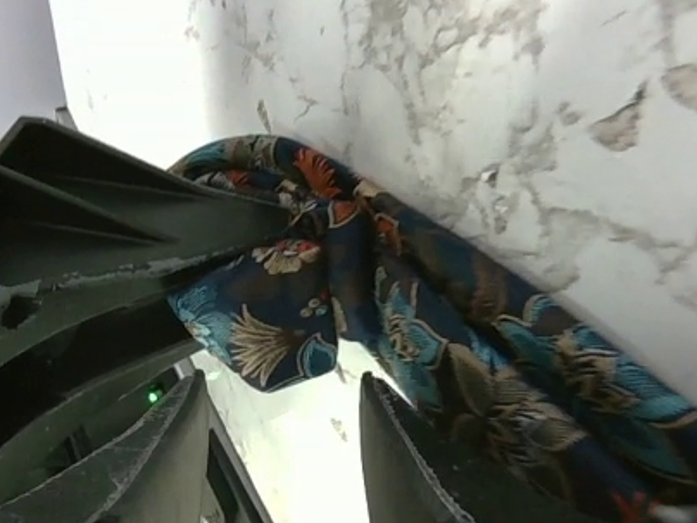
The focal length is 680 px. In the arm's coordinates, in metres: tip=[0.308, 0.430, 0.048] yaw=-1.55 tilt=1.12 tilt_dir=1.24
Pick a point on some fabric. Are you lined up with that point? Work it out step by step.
Fabric: pixel (514, 378)
Going straight down, the gripper lands at: (383, 358)
Error right in the picture: about 0.040 m
Error up in the picture: about 0.022 m (measured parallel to the ground, though from here the point appears below the landing spot)
Picture right, in the arm's axes = (cos(yaw), sin(yaw)) = (cos(-1.55), sin(-1.55)) = (0.021, -1.000)
Picture up, in the arm's axes = (-sin(yaw), cos(yaw)) = (1.000, 0.021)
Move = error right * picture right + error up * picture up = 0.040 * (0.021, -1.000) + 0.022 * (1.000, 0.021) = (0.023, -0.040) m
Target = tip + move = (0.308, 0.430) + (0.023, -0.040) = (0.331, 0.390) m
Length of the move = sqrt(0.023^2 + (-0.040)^2) = 0.046 m
Lined up (within 0.02 m)? 0.046 >= 0.02, so no
